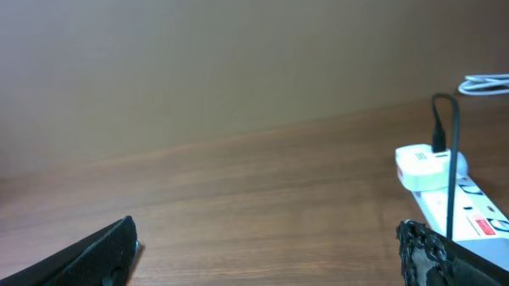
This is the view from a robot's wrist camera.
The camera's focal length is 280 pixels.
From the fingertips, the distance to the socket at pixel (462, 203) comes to 282 millimetres.
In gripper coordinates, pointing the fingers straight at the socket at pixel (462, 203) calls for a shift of 203 millimetres right and 115 millimetres down.
